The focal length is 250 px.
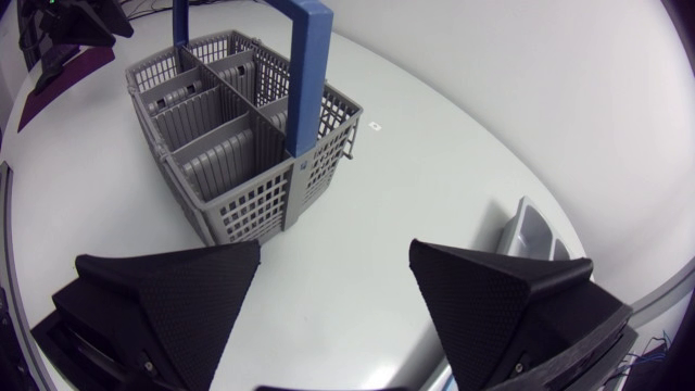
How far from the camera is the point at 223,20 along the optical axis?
1.787ft

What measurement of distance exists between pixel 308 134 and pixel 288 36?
1.699ft

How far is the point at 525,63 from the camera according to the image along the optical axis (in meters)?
0.37

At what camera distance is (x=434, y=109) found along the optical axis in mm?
473

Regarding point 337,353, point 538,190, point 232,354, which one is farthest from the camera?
point 538,190

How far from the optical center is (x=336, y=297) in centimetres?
21.9

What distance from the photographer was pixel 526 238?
30.3cm

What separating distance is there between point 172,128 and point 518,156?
677 mm

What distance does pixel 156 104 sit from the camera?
0.19 m

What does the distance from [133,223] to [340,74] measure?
43.3 centimetres

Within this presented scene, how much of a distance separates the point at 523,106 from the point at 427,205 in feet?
1.24

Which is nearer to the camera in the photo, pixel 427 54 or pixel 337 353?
pixel 337 353

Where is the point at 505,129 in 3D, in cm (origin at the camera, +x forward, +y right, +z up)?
(48.3, 40.2, 12.8)

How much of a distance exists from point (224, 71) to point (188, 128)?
3.04 inches

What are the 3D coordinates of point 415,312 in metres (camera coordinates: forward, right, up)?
(0.225, 0.082, -0.136)

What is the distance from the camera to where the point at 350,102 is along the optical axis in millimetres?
203

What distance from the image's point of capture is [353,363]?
0.18 m

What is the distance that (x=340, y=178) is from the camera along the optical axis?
0.30 metres

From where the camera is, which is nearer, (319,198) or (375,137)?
(319,198)

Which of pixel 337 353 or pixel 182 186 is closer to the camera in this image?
pixel 182 186

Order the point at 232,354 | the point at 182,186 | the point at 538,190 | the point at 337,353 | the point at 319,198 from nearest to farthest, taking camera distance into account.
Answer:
the point at 182,186, the point at 232,354, the point at 337,353, the point at 319,198, the point at 538,190

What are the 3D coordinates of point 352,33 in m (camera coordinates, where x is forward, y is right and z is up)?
(0.595, 0.041, 0.416)

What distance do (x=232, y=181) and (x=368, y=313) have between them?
0.18 metres
